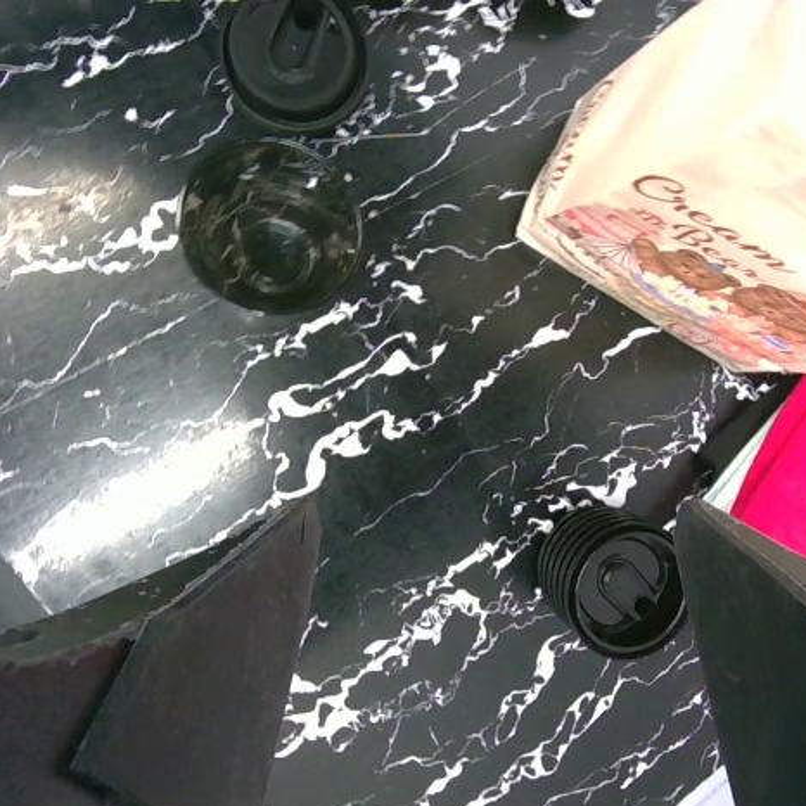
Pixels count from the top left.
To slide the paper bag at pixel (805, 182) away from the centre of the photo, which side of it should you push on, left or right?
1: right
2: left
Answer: 2
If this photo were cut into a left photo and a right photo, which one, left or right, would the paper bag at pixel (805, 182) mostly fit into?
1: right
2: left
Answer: 1
